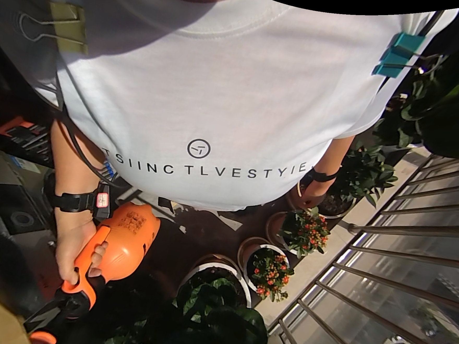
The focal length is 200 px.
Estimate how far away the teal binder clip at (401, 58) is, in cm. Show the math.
Opposite edges: (372, 74), (424, 37)
Real size ≈ 5.5 cm
Apparent size = sqrt((424 - 372)^2 + (74 - 37)^2) = 64 px
Depth = focal length * real size / apparent size = 200 * 5.5 / 64 = 17.2 cm
